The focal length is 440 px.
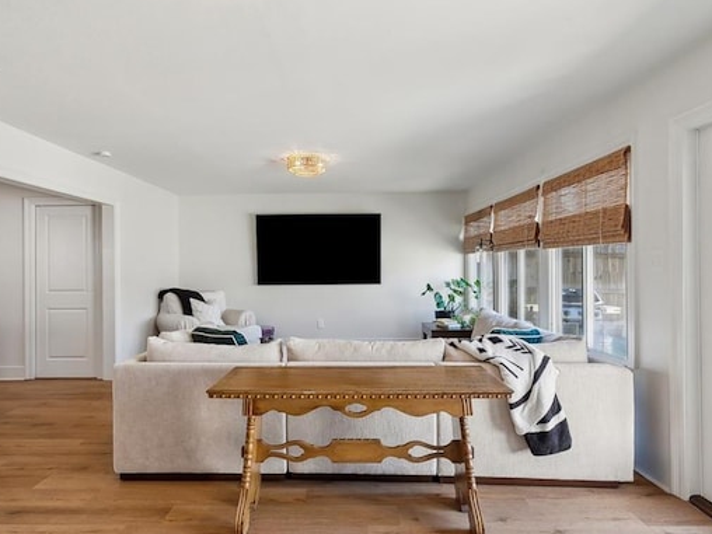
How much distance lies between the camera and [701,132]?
227 centimetres

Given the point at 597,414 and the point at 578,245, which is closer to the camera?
the point at 597,414

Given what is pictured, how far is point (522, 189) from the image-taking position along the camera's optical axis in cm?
420

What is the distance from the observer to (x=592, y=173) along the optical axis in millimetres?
2983

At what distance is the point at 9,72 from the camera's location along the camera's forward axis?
225cm

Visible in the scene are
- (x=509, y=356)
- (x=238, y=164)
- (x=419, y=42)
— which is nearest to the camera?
(x=419, y=42)

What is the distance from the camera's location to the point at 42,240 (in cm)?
470

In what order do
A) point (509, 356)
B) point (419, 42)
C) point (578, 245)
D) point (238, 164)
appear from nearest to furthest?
point (419, 42) < point (509, 356) < point (578, 245) < point (238, 164)

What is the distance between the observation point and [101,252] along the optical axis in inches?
186

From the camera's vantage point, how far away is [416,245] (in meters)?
6.28

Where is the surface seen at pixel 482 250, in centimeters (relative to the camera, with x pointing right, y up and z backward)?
(150, 20, -528)

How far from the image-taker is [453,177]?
5242 mm

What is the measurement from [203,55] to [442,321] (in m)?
4.02

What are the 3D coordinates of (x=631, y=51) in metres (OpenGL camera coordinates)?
(1.34, 1.05, -2.20)

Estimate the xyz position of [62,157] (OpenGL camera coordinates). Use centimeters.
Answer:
(-254, 94, -369)

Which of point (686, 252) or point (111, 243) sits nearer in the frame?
point (686, 252)

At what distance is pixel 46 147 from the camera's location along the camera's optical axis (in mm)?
3491

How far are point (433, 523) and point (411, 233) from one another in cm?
456

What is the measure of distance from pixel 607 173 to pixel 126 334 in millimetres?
4718

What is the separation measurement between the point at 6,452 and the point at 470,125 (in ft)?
12.9

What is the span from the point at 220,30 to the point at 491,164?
3.38 meters

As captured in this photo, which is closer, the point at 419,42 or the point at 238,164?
the point at 419,42

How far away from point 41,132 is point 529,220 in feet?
13.2
